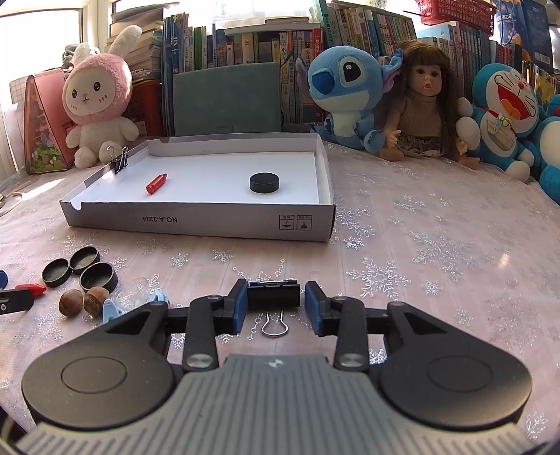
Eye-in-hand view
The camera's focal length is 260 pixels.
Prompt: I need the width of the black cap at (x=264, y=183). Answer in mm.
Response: 32 mm

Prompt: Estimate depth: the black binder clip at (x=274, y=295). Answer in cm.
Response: 15.0 cm

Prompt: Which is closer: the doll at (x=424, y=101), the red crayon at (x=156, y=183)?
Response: The red crayon

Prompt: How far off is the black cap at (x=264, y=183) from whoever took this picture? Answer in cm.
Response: 28.6 cm

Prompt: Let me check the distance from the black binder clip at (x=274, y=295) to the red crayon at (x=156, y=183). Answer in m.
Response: 0.233 m

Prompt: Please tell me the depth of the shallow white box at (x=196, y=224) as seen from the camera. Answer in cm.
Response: 21.9 cm

